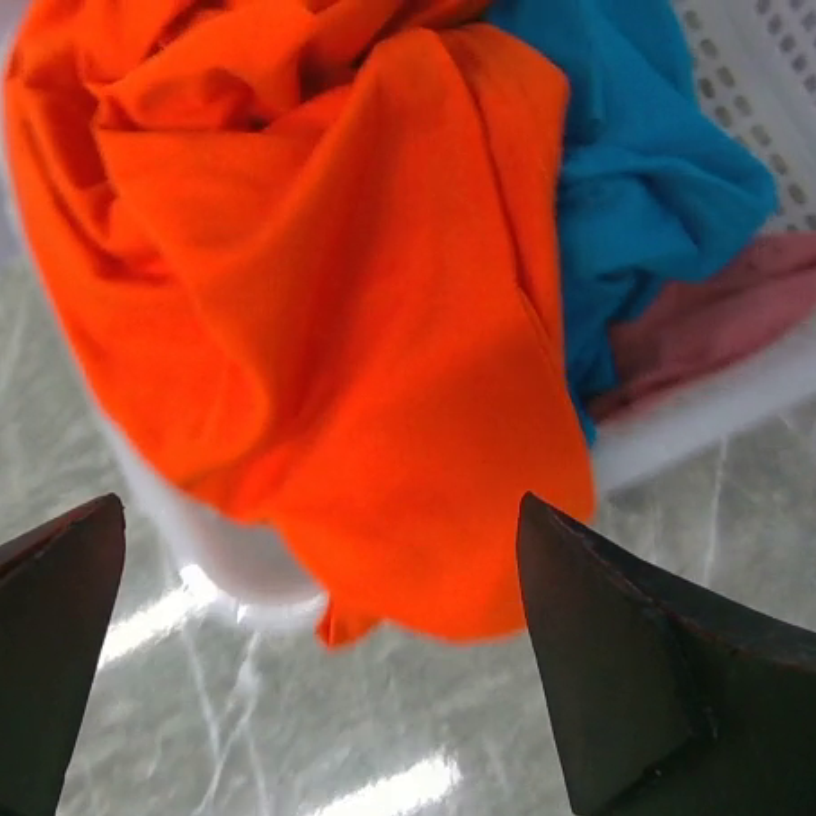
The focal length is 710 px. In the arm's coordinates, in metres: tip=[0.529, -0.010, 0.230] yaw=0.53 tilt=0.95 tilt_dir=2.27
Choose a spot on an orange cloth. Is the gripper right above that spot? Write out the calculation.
Orange cloth: pixel (288, 214)
Spot straight below the gripper: (386, 498)
Gap right in the picture ≈ -0.018 m
Gap up in the picture ≈ 0.079 m
Picture right, in the arm's axes = (cos(yaw), sin(yaw)) = (cos(0.53), sin(0.53)) = (0.863, 0.506)
Picture up, in the arm's axes = (-sin(yaw), cos(yaw)) = (-0.506, 0.863)
Move = gap right × picture right + gap up × picture up = -0.018 × (0.863, 0.506) + 0.079 × (-0.506, 0.863) = (-0.056, 0.059) m
New position = tip + move = (0.529, -0.010) + (-0.056, 0.059) = (0.473, 0.049) m
Length of the move = √((-0.056)² + 0.059²) = 0.081 m
Lined up (within 0.02 m)? 0.081 ≥ 0.02, so no
